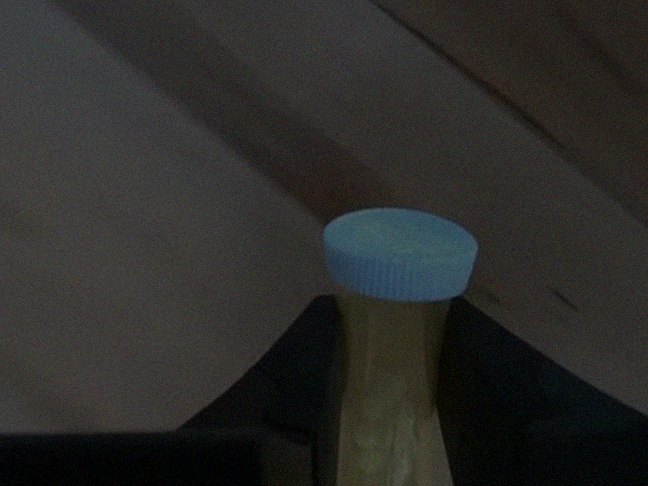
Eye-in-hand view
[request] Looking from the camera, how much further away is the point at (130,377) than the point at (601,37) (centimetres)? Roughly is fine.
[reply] about 4 cm
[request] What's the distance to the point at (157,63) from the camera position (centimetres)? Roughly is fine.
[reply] about 12 cm
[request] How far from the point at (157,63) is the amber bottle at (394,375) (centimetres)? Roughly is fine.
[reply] about 8 cm
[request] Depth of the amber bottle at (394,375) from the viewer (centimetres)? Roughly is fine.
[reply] about 9 cm
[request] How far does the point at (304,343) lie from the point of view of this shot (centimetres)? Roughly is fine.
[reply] about 8 cm
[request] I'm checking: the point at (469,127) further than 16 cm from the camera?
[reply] no
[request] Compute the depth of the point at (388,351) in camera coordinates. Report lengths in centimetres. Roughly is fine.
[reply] about 9 cm
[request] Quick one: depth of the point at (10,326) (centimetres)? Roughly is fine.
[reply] about 15 cm
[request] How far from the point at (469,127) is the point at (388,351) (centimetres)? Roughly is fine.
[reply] about 5 cm
